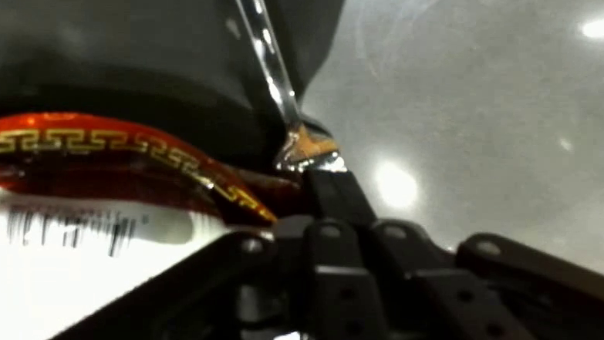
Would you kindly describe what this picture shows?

A black gripper is beside a shiny, slender utensil-like object and a red package with a gold pattern and a white barcode label, with a dark object and a grey surface around them.

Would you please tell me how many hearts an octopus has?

An octopus has three hearts.

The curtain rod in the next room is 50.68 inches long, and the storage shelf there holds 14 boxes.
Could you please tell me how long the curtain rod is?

50.68 inches

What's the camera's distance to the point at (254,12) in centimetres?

16.2

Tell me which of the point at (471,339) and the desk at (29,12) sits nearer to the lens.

point at (471,339)

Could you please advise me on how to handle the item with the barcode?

Hold it gently but securely, without squeezing it hard, in case its packaging gets damaged.

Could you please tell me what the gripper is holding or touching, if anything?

The gripper's tips appear to be at the end of a shiny, slender object that looks like a utensil.

